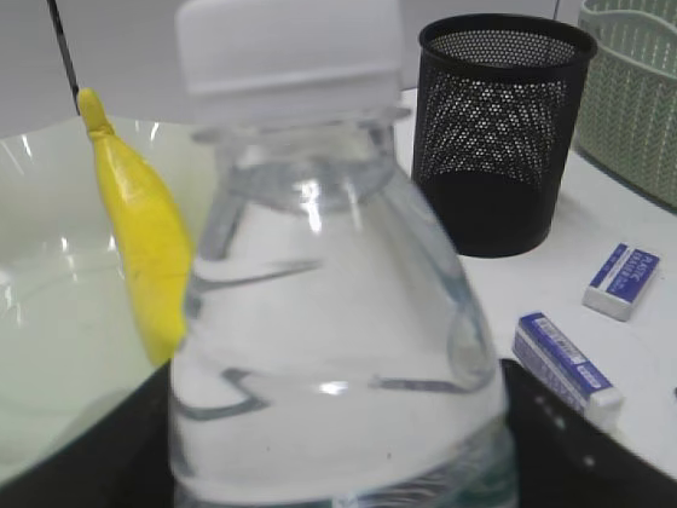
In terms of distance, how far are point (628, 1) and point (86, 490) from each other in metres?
0.43

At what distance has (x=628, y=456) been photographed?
83 millimetres

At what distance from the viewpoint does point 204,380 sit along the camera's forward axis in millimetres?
99

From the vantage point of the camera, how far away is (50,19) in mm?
366

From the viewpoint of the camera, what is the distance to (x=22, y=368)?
25.1 cm

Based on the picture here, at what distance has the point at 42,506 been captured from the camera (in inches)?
2.73

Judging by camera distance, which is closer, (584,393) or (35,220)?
(584,393)

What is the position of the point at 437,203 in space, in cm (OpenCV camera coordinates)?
(5.1, -2.6, 31.1)

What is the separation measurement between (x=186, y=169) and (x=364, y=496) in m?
0.25

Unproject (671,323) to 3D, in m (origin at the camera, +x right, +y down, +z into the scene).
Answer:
(0.148, 0.031, 0.270)

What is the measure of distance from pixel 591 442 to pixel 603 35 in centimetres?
31.6

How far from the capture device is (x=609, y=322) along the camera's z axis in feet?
0.89

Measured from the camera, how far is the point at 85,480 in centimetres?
7.5

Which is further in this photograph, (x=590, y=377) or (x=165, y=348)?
(x=590, y=377)

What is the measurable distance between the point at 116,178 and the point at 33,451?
0.420ft

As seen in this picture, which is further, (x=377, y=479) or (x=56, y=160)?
(x=56, y=160)

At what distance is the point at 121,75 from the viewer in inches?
15.81
